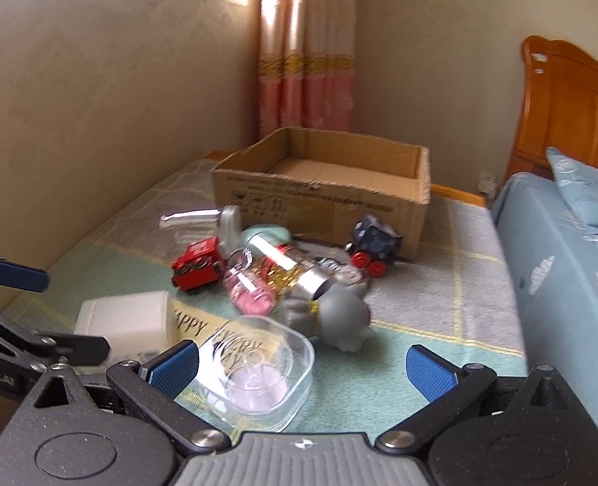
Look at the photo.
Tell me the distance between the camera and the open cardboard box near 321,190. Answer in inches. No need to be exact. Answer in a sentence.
The depth is 14 in.
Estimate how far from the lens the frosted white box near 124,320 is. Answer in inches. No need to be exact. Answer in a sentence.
It's roughly 9 in from the lens.
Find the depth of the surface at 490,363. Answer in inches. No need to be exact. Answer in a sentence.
The depth is 9 in.
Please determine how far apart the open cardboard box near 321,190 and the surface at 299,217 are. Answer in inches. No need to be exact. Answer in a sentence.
It comes to 2 in.
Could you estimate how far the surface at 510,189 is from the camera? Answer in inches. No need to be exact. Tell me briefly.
Depth: 42 in.
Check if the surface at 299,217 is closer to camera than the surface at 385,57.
Yes
